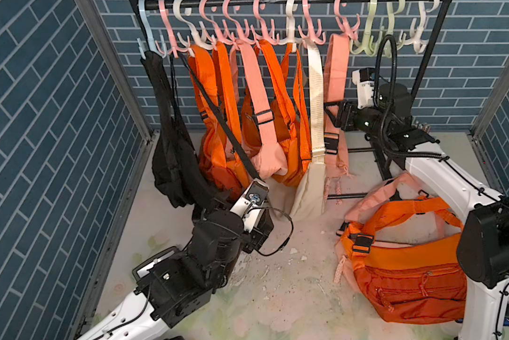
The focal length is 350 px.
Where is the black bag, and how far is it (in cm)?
(177, 176), 83.8 cm
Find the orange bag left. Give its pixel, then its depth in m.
(222, 159), 0.882 m
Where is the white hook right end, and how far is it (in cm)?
(416, 38), 76.9 cm
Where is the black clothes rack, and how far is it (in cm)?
(142, 3), 64.4 cm
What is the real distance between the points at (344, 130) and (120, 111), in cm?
75.1
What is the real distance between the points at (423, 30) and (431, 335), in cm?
69.6
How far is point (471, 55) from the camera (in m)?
1.037
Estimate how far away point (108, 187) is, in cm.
103.0
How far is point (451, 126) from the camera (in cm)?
127.3
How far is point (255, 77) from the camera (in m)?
0.757
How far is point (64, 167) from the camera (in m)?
0.829
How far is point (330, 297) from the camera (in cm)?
87.1
